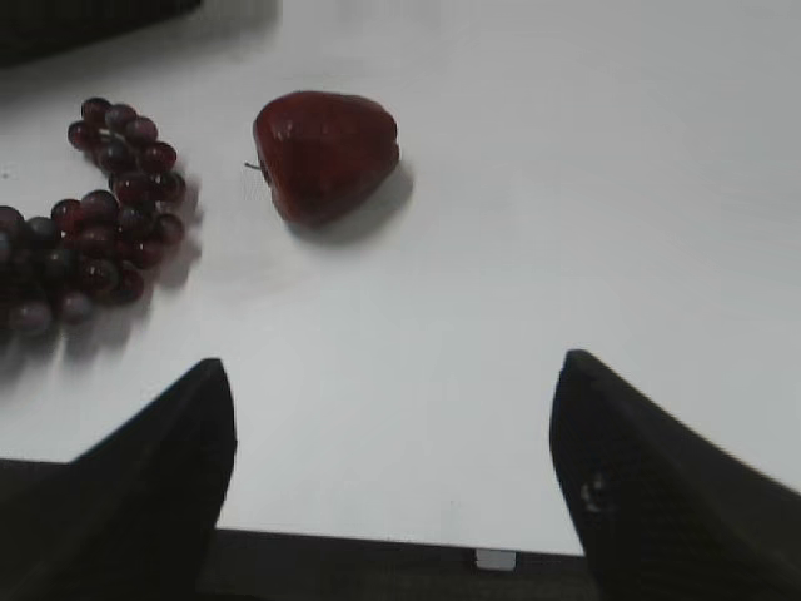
Guess how far the grapes at 93,213 is from the lens. I need it in millimeters. Number only.
Answer: 314
how wide would u say the apple at 324,154 is
I need it in millimeters. Number only.
Answer: 77
